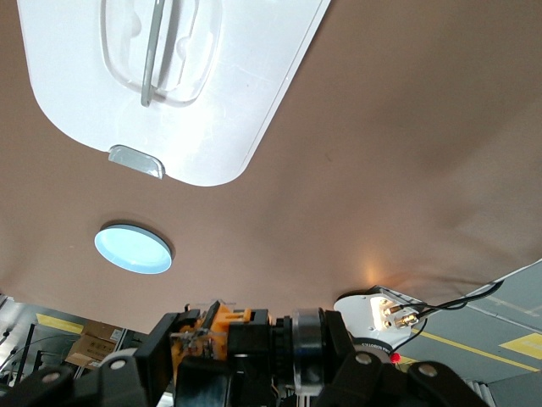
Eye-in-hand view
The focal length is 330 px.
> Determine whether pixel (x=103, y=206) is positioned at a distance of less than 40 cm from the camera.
no
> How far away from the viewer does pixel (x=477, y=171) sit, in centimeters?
53.7
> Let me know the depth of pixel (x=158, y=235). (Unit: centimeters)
76.3
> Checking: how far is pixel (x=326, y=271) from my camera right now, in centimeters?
79.9
